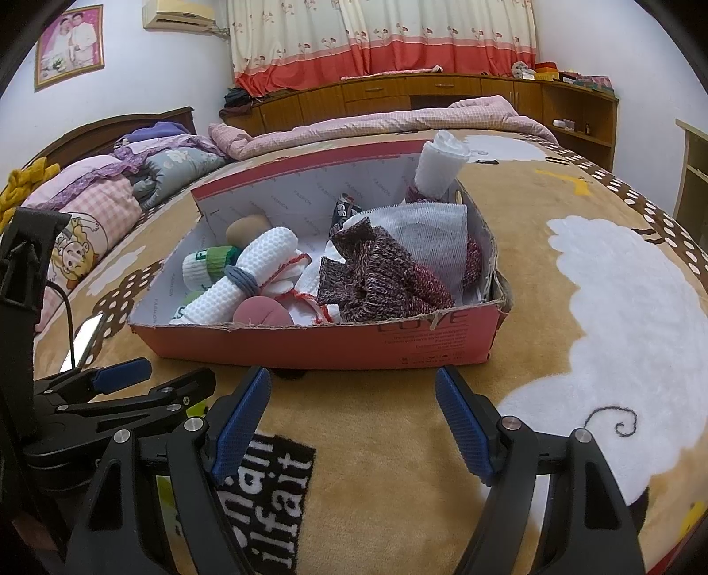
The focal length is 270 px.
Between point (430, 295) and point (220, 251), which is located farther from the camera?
point (220, 251)

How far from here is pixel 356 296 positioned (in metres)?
0.135

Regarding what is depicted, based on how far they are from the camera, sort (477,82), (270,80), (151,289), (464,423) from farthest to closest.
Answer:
(270,80)
(477,82)
(151,289)
(464,423)

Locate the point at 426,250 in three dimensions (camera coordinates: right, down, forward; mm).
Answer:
(45, -30, 167)

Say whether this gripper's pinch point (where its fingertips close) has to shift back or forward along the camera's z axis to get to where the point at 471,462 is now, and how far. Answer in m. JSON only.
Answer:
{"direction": "back", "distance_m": 0.059}

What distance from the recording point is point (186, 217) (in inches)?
22.53

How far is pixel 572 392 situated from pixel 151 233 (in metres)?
0.850

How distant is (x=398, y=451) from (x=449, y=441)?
2.9cm

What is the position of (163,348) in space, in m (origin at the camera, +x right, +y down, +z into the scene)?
(-0.162, 0.044, 0.186)

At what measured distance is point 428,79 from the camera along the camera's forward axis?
1.585 metres

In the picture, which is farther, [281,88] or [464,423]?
[281,88]

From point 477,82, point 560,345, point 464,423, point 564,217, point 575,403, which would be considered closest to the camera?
point 464,423

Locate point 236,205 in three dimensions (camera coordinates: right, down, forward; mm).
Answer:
(-131, -102, 269)

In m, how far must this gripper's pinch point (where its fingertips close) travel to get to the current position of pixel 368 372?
0.039

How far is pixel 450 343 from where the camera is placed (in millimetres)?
135

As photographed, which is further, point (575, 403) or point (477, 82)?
point (477, 82)

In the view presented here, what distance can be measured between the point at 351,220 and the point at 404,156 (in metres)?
0.088

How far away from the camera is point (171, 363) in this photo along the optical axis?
0.652 feet

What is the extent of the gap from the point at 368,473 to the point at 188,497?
0.340ft

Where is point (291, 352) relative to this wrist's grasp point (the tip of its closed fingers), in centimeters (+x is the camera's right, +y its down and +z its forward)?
(-3.8, -0.4, 2.4)

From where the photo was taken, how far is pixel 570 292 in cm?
17.0

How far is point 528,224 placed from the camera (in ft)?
0.836

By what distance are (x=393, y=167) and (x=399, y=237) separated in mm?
93

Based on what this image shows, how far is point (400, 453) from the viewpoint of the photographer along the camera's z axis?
0.127 m

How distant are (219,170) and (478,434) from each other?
131.3cm

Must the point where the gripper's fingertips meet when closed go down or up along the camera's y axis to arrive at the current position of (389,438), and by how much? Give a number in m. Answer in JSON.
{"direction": "down", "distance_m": 0.041}

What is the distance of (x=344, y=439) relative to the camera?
13.8 cm
